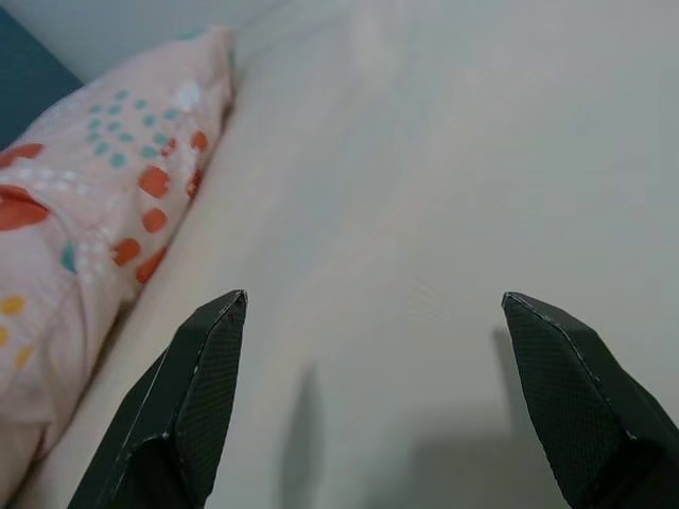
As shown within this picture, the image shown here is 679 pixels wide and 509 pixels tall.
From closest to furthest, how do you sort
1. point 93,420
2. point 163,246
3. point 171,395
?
point 171,395
point 93,420
point 163,246

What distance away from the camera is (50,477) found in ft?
0.879

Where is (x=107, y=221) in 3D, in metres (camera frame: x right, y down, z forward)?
(-0.204, -0.023, 0.374)

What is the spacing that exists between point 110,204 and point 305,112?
7.45 inches

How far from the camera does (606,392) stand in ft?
0.232

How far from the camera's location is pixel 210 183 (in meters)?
0.384

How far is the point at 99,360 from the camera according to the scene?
0.320 meters

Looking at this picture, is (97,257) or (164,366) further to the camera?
(97,257)

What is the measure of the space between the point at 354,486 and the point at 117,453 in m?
0.117

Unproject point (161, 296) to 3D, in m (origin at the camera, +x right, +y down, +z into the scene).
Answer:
(-0.132, 0.036, 0.316)

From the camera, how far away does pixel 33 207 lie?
34.4cm

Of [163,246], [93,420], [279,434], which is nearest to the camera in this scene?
[279,434]

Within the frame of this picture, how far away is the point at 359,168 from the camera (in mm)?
274

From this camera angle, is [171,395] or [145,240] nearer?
[171,395]

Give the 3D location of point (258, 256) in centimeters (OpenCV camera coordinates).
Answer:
(-5.4, 0.5, 27.9)

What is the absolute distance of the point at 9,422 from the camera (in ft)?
0.930

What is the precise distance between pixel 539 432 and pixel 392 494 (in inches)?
3.03

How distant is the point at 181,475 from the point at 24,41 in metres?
1.062

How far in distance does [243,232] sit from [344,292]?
0.122 m

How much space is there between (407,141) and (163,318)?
20.4 cm

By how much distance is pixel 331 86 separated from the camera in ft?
1.234

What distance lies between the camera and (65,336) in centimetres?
32.0
